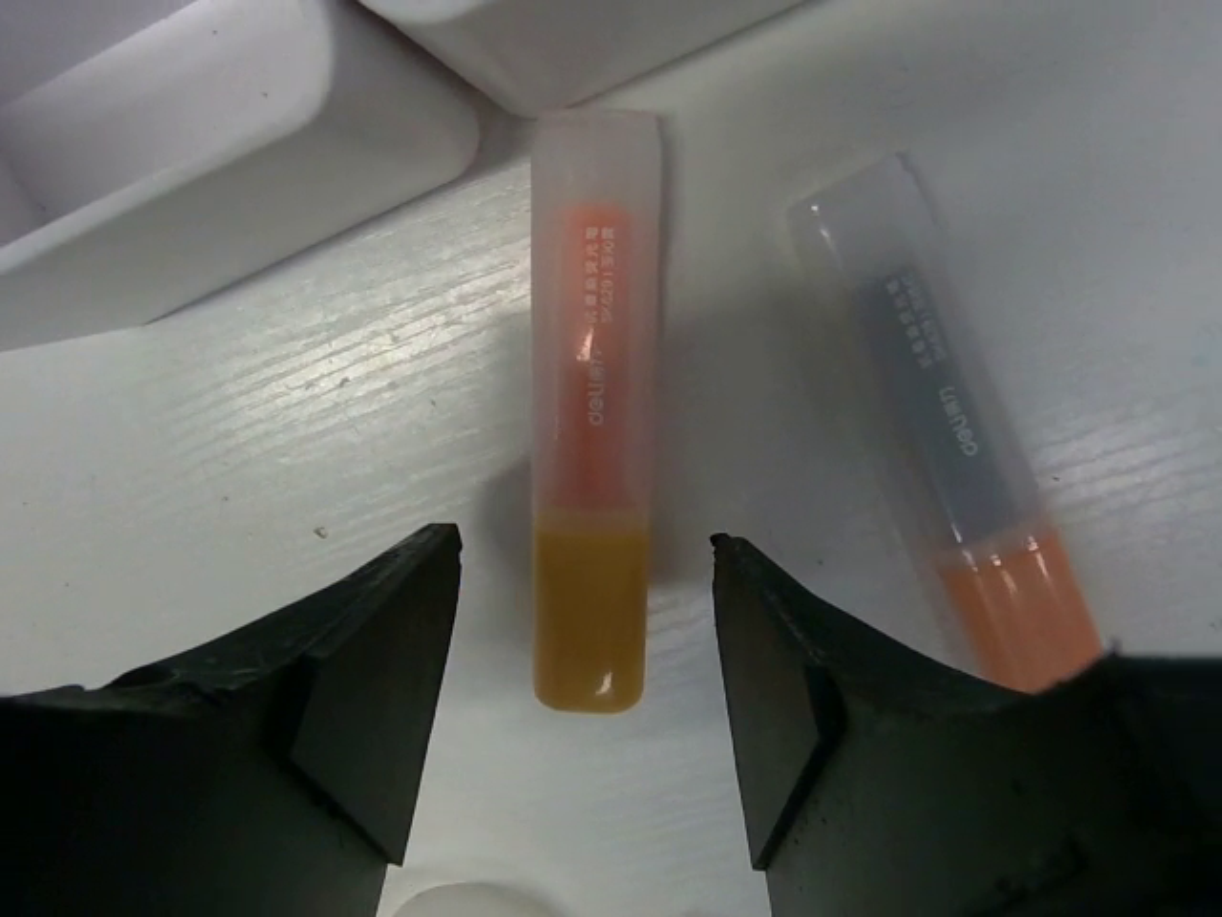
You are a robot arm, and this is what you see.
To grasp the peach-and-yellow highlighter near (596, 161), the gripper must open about 2.3 cm.
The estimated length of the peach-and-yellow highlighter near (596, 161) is 11.5 cm.
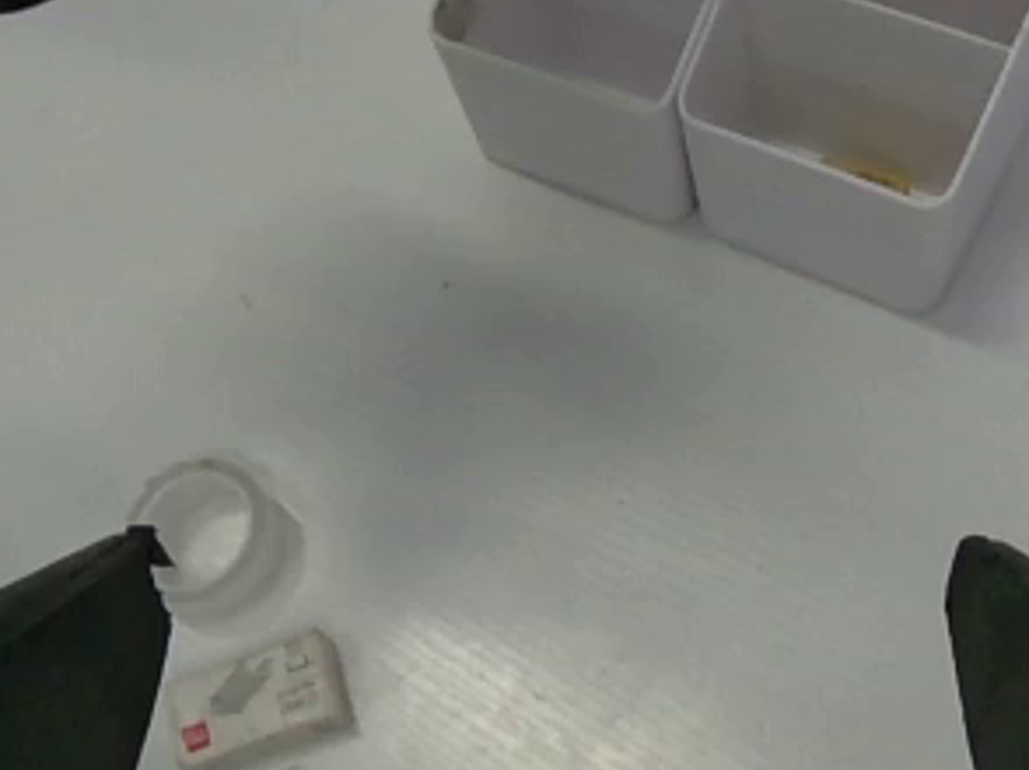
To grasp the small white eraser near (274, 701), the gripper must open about 3.1 cm.
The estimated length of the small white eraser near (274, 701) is 5.6 cm.
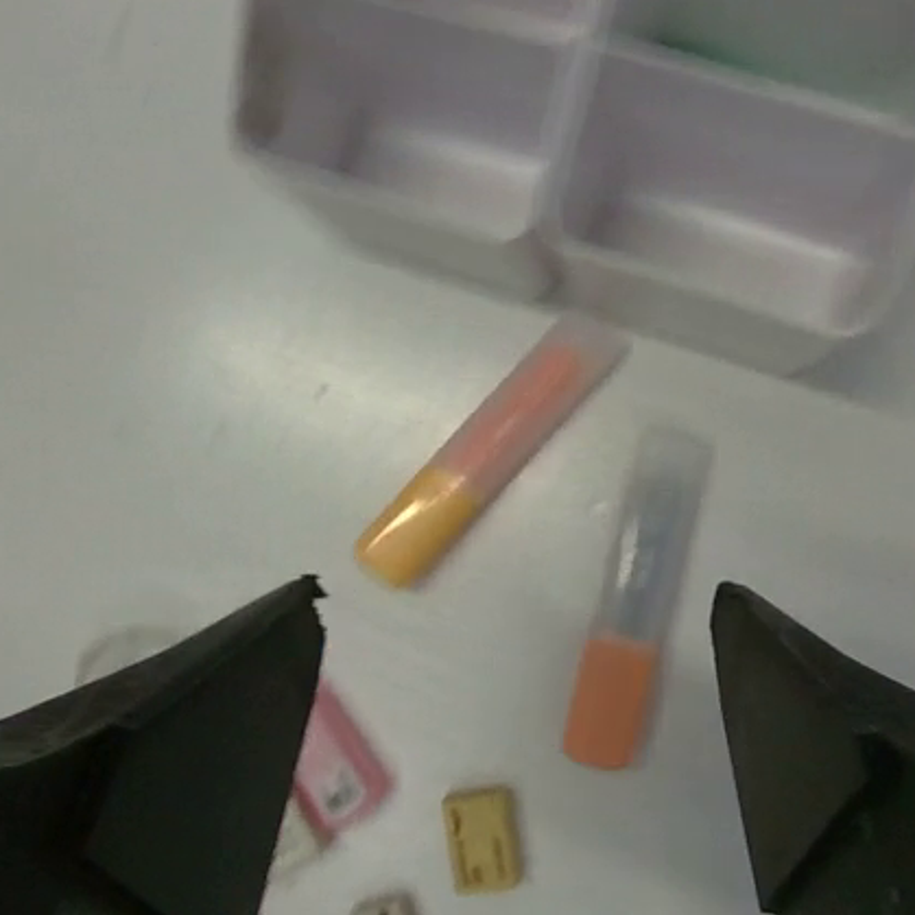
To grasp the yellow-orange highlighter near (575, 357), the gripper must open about 2.4 cm.
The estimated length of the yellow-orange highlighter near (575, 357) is 11.5 cm.
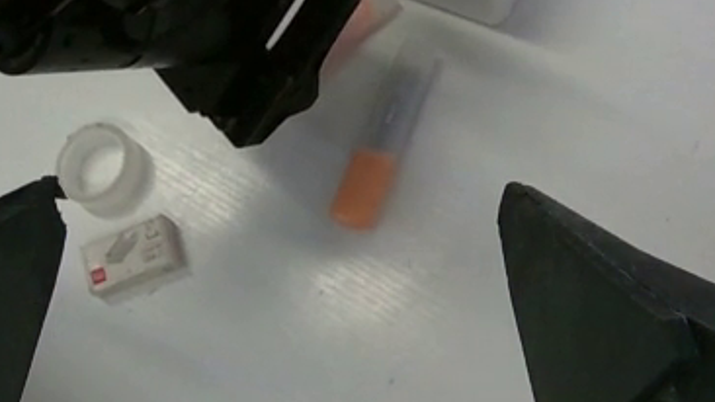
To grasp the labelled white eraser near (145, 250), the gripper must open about 3.1 cm.
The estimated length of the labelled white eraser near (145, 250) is 5.7 cm.
